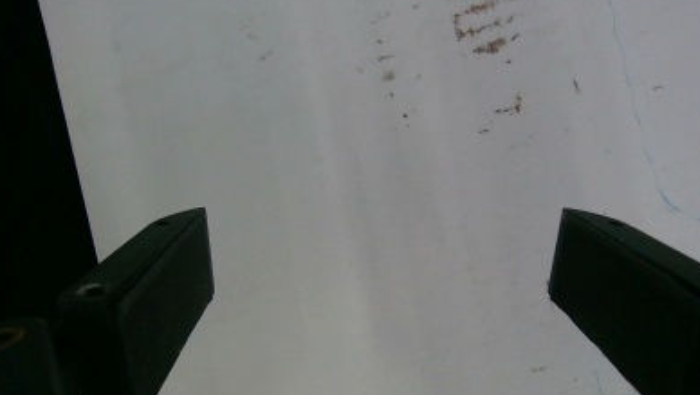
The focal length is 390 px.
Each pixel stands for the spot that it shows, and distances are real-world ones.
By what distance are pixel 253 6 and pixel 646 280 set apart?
0.706 feet

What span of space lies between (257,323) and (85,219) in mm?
120

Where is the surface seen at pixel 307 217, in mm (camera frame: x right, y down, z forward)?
(-23, 11, 211)

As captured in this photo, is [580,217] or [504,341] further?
[504,341]

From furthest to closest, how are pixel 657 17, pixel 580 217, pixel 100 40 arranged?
pixel 100 40, pixel 657 17, pixel 580 217

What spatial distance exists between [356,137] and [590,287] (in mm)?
143

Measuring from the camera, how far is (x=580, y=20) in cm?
20.1

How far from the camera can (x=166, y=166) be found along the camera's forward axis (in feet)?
0.71

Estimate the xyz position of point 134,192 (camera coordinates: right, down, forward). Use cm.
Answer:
(-12.2, -0.3, 21.9)

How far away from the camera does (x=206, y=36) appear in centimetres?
21.6

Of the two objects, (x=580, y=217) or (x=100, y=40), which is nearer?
(x=580, y=217)

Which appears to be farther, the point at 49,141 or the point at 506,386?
the point at 49,141

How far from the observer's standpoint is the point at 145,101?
21.9cm

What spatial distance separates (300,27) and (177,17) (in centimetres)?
7.0

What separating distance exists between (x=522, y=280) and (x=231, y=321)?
6.17 inches

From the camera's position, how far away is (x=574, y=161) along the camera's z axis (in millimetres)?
201

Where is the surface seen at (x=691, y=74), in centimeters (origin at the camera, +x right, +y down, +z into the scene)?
(17.0, -6.1, 19.7)

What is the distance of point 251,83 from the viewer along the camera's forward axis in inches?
8.43

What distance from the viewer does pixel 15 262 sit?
0.765ft

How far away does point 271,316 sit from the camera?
21.2 cm

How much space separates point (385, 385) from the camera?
0.680 feet

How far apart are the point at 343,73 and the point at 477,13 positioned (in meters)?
0.07

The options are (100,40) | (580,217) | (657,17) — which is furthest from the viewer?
(100,40)
